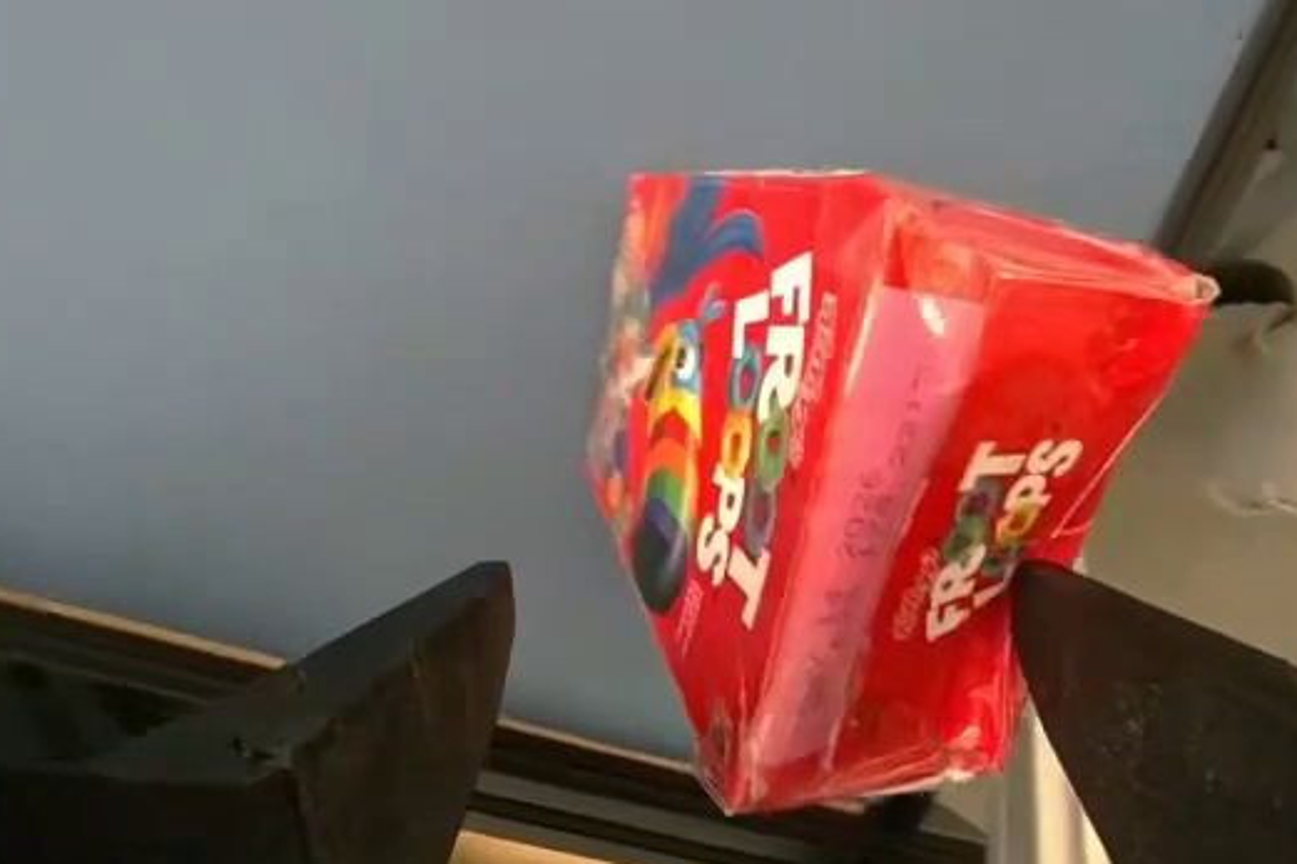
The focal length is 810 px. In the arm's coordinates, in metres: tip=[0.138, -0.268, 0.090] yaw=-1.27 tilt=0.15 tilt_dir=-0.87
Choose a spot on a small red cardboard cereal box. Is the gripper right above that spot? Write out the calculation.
Small red cardboard cereal box: pixel (870, 474)
Going straight down, the gripper lands at: (766, 596)
Offset right in the image ≈ 0.006 m
Offset up in the image ≈ 0.023 m
Image right, in the arm's axes = (cos(yaw), sin(yaw)) = (cos(-1.27), sin(-1.27)) = (0.296, -0.955)
Image up, in the arm's axes = (-sin(yaw), cos(yaw)) = (0.955, 0.296)
Move = offset right · image right + offset up · image up = 0.006 · (0.296, -0.955) + 0.023 · (0.955, 0.296) = (0.024, 0.001) m
Goal = tip + move = (0.138, -0.268) + (0.024, 0.001) = (0.162, -0.267) m
Distance to move = √(0.024² + 0.001²) = 0.024 m
Lined up (within 0.02 m)? 0.024 ≥ 0.02, so no
